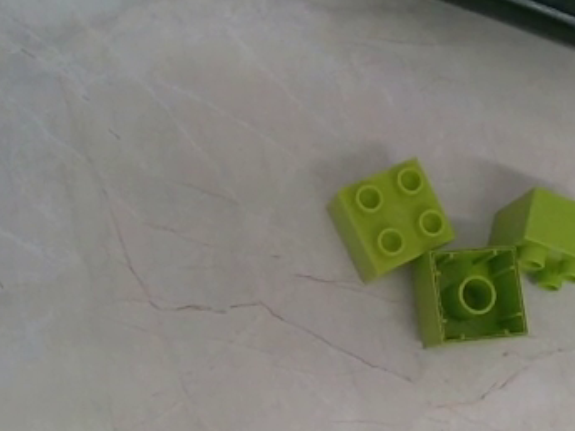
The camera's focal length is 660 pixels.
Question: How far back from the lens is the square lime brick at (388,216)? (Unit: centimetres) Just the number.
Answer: 22.1

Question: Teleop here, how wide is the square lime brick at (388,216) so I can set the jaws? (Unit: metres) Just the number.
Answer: 0.035

